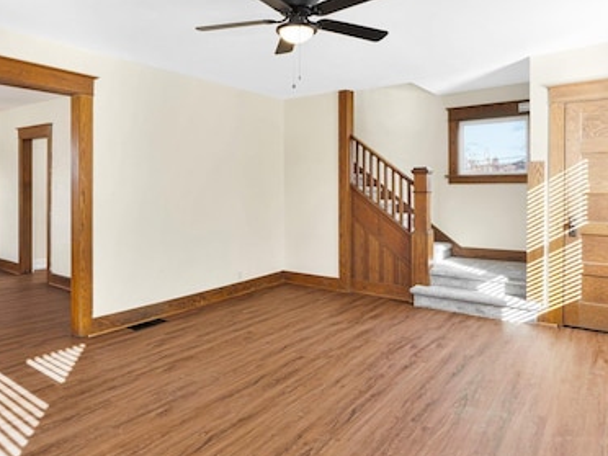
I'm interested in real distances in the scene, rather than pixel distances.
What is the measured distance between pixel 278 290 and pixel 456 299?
7.35ft

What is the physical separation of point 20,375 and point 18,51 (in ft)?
8.42

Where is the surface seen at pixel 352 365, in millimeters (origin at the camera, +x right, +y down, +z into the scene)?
(350, 1044, 3736)

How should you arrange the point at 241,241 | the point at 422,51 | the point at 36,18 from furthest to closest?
1. the point at 241,241
2. the point at 422,51
3. the point at 36,18

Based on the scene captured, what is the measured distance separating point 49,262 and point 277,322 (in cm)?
361

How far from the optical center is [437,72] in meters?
5.32

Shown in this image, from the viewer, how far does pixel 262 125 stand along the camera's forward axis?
6328 millimetres

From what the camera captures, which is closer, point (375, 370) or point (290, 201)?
point (375, 370)

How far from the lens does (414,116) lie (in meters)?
7.15

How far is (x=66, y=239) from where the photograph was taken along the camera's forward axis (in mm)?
6123

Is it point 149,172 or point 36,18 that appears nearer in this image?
point 36,18

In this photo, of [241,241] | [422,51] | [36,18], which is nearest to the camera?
[36,18]

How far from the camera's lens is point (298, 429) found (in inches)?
108

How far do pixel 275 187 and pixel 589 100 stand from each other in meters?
3.70

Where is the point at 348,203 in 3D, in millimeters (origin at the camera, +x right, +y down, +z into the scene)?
(558, -333, 6212)

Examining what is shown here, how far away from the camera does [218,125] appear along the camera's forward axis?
18.4ft

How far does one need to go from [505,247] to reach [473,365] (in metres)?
3.24

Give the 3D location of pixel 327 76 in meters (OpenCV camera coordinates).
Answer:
(0.25, -1.76, 5.37)

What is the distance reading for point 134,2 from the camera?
3.10m

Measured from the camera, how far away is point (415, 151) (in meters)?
7.19

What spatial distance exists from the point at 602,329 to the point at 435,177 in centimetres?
301

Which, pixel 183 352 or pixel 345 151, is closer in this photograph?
pixel 183 352

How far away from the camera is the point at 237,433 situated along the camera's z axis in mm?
2674
